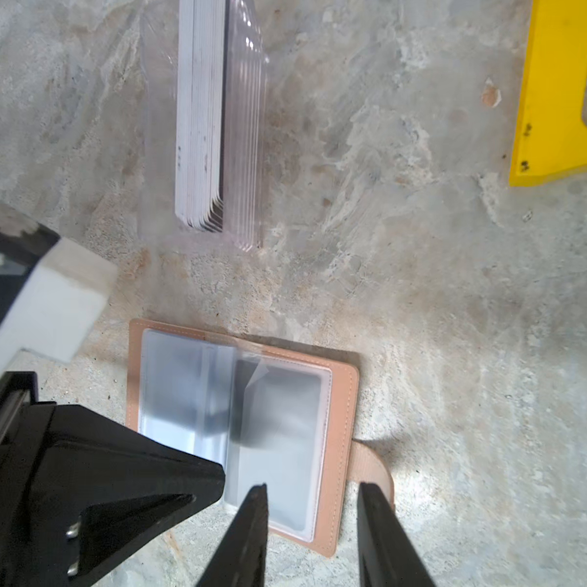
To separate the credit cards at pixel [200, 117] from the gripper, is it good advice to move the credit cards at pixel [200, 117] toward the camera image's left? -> yes
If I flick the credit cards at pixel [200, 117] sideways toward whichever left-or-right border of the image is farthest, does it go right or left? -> right
